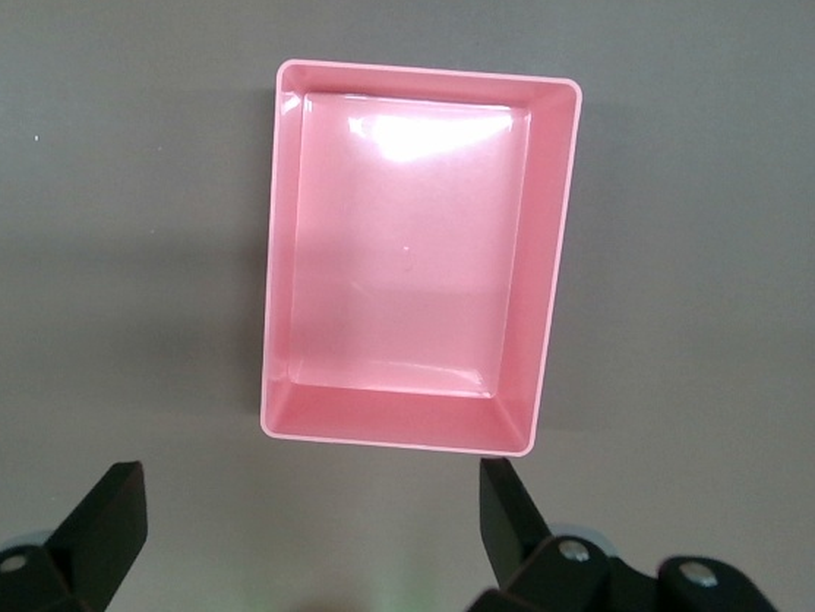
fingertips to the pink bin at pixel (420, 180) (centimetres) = 42
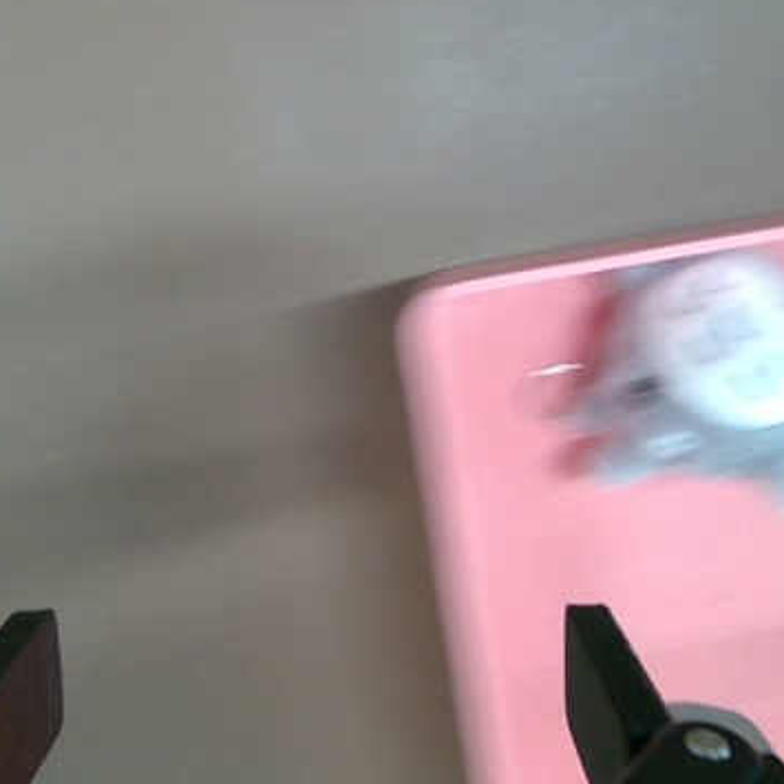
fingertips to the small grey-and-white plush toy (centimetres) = 20
